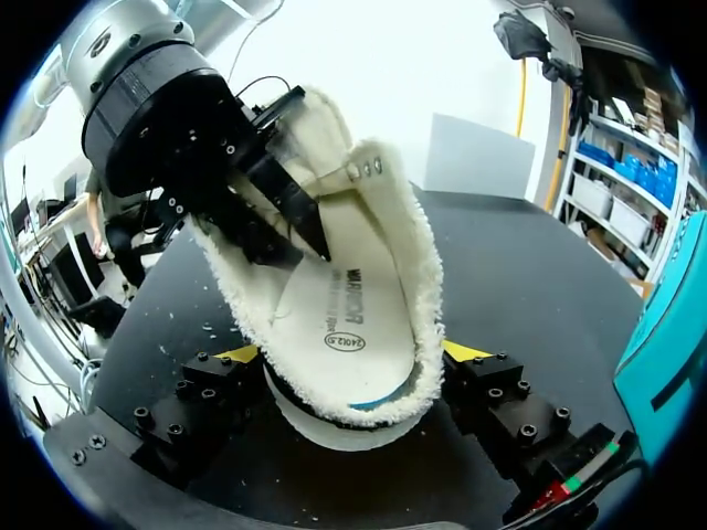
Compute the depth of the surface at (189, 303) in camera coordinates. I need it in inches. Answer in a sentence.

The camera is separated from the surface at (189, 303) by 5.6 inches.

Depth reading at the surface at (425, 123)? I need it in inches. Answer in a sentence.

As far as I can tell, the surface at (425, 123) is 13.1 inches from the camera.

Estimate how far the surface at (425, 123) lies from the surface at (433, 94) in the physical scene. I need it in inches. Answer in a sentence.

Taking depth into account, the surface at (433, 94) and the surface at (425, 123) are 57.1 inches apart.

